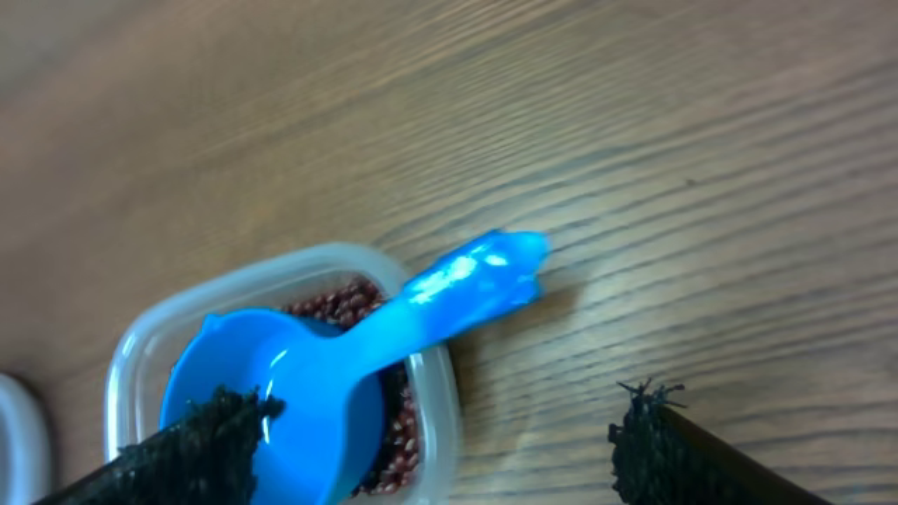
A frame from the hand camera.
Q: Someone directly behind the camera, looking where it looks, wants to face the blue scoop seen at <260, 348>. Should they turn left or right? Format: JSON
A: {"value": "left"}
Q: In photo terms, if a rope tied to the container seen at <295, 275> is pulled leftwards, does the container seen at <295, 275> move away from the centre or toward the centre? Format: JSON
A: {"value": "away from the centre"}
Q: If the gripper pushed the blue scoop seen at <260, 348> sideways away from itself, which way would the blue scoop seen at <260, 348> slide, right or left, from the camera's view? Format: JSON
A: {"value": "left"}
